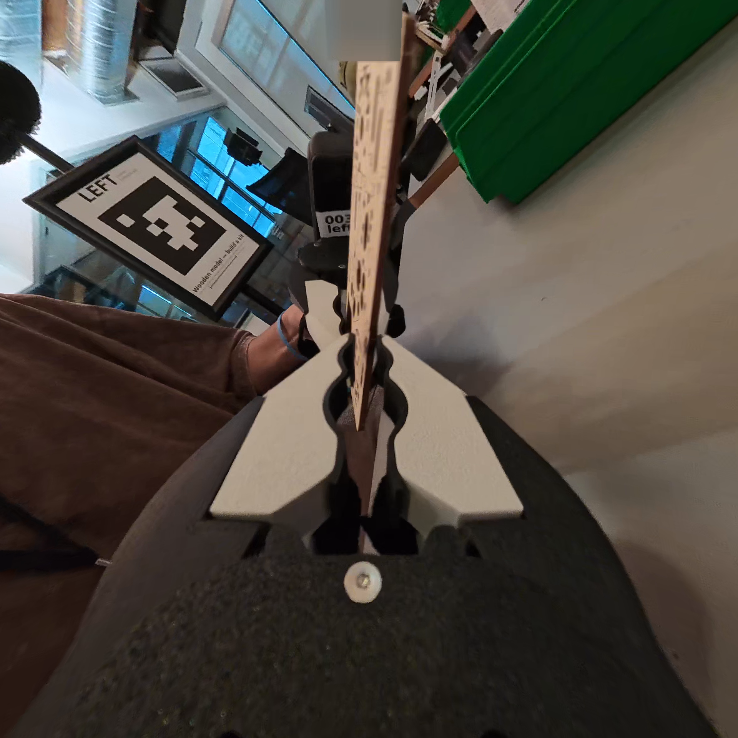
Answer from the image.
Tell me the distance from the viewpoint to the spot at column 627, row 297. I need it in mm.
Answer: Approximately 185 millimetres
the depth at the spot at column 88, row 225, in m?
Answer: Approximately 0.51 metres
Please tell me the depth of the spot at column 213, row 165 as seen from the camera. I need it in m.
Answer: Approximately 4.50 metres
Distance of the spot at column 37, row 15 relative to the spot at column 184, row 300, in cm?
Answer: Approximately 318 centimetres
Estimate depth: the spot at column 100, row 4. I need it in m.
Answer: Approximately 2.27 metres
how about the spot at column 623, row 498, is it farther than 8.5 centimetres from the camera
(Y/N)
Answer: Y
